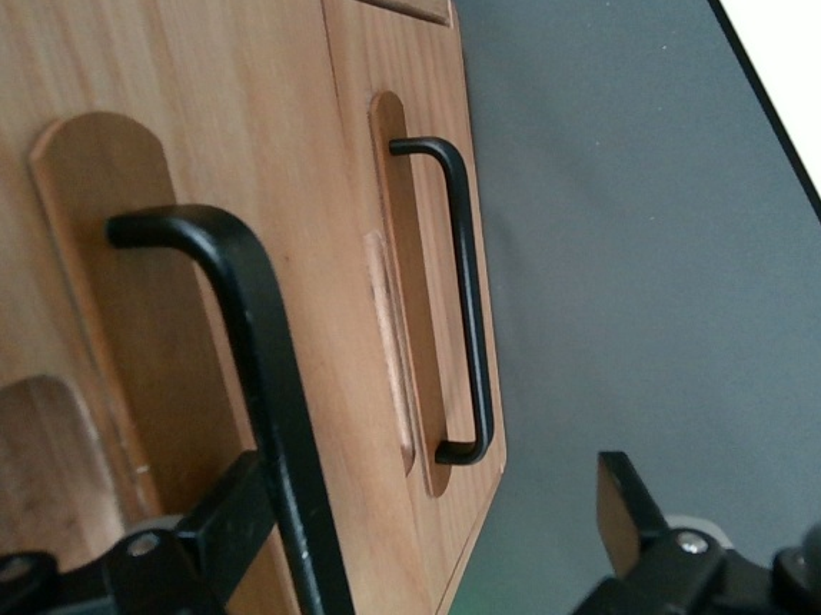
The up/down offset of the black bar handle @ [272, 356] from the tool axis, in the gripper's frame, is 4 centimeters up.
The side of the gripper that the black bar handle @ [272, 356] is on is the left.
